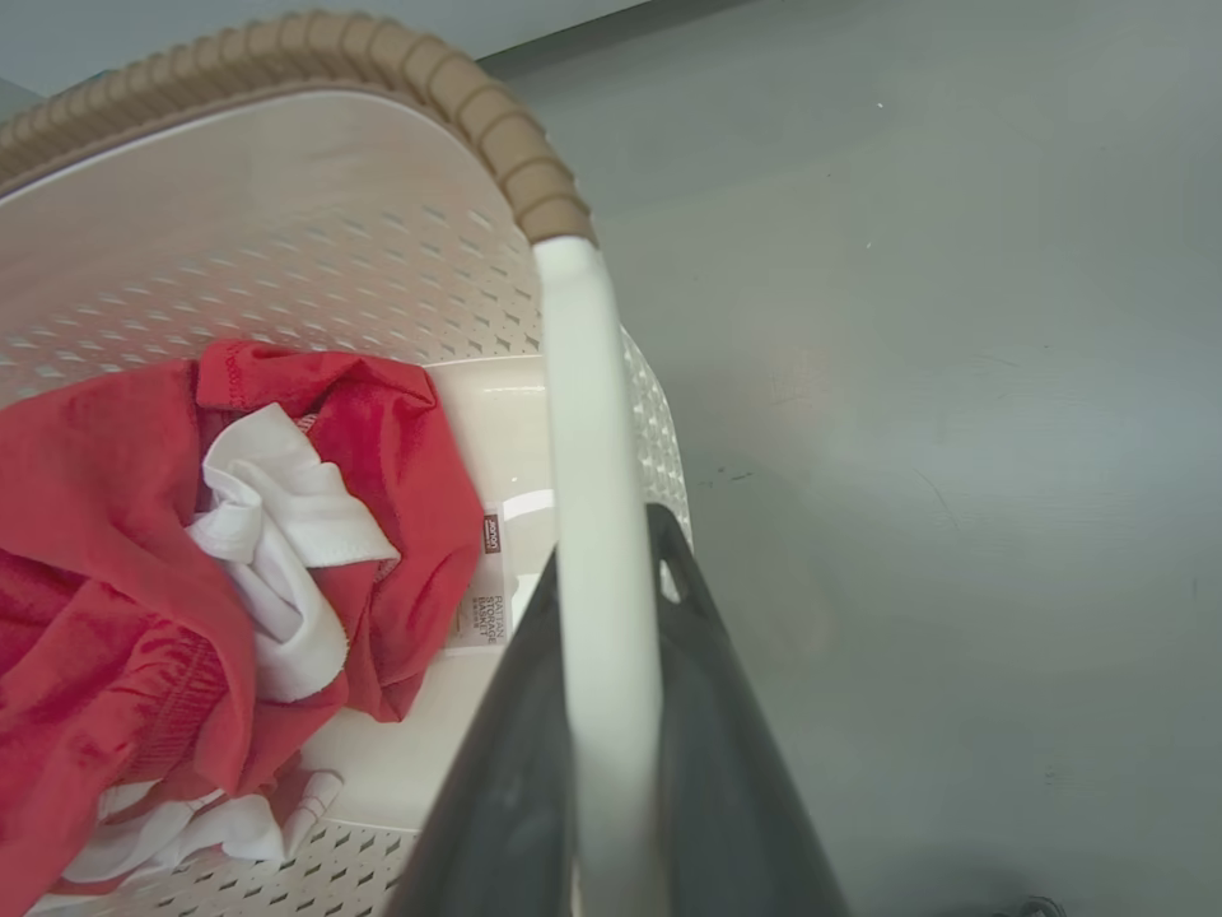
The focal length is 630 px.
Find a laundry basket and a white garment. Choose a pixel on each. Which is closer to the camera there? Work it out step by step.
Laundry basket: at (293, 189), depth: about 14.7 cm
White garment: at (287, 524), depth: about 19.3 cm
Compare the depths: 14.7 < 19.3
Answer: laundry basket
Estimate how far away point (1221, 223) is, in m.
0.304
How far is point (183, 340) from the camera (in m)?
0.210
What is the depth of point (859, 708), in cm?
34.6
